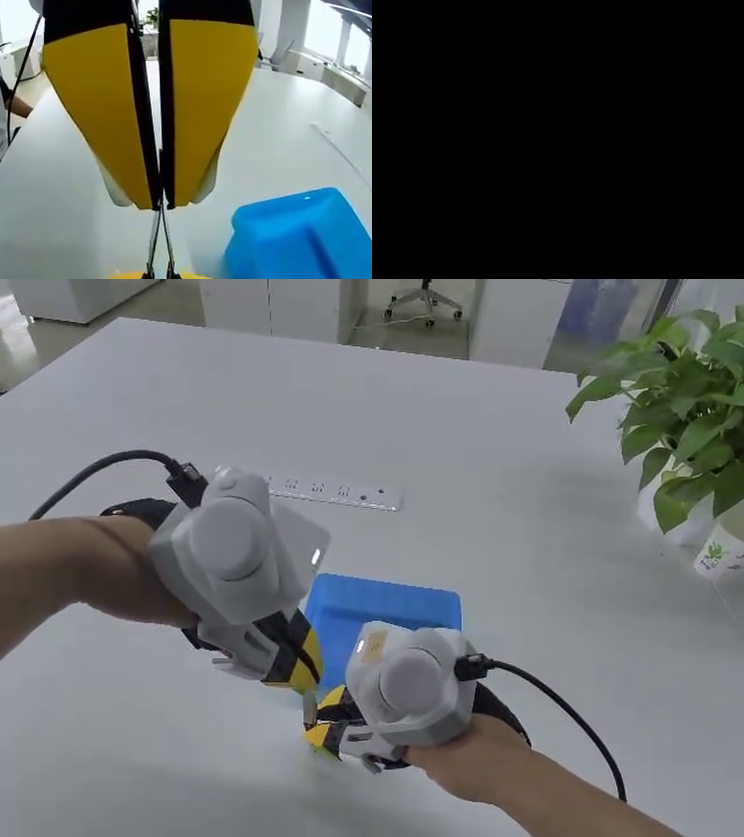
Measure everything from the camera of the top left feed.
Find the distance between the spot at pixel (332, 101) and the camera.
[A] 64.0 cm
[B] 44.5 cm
A
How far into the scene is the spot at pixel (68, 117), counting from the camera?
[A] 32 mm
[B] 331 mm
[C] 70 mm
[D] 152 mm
B
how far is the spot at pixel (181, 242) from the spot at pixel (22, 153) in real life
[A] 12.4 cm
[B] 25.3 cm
B
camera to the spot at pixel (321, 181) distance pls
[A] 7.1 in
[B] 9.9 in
B
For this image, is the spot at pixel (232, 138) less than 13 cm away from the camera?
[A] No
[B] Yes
A
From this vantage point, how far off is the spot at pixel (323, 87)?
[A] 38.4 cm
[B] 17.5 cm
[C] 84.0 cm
C
